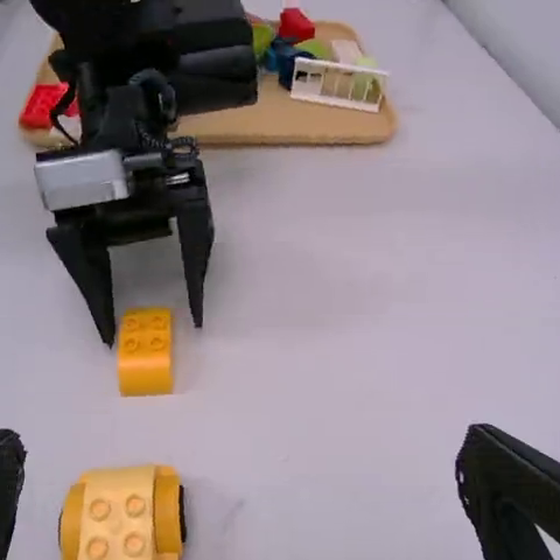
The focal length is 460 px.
Question: Side of the yellow block at x=145, y=338 with respect to the end effector: left or right?
Answer: Left.

Question: Suppose you drive the end effector forward by 20 inches. Would you still come up short of the yellow block at x=145, y=338? (yes/no)
Answer: No.

